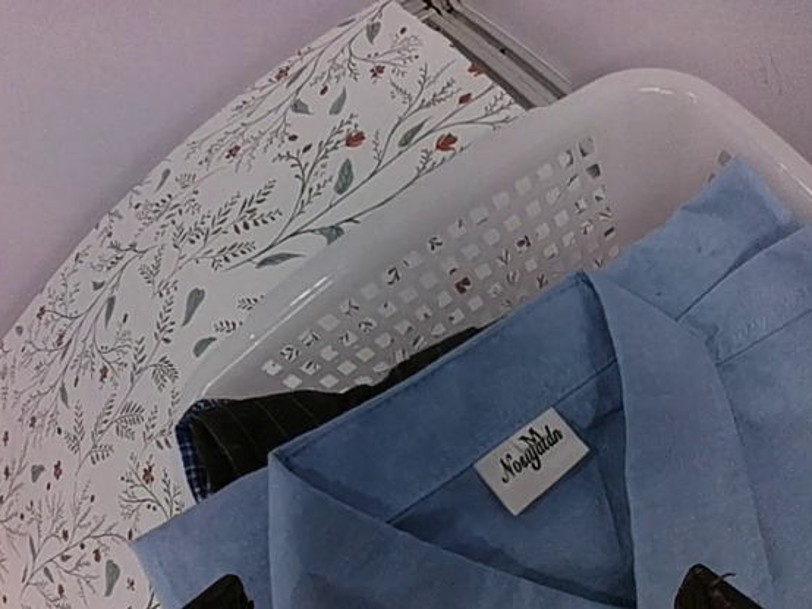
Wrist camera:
The way the basket at (547, 198) must go, vertically in the frame, to land at the blue cloth at (736, 370) is down.
In the photo, the blue cloth at (736, 370) appears, relative to the basket at (547, 198), more to the right.
